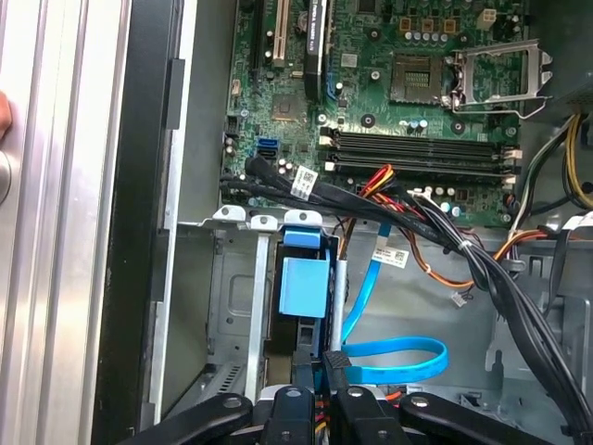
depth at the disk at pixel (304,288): 17 centimeters
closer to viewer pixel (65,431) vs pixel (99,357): pixel (99,357)
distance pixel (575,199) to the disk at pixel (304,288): 24 centimeters
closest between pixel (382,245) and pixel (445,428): pixel (445,428)
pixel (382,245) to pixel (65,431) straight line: 34 centimeters
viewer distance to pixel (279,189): 25 centimeters
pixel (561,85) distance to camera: 26 centimeters
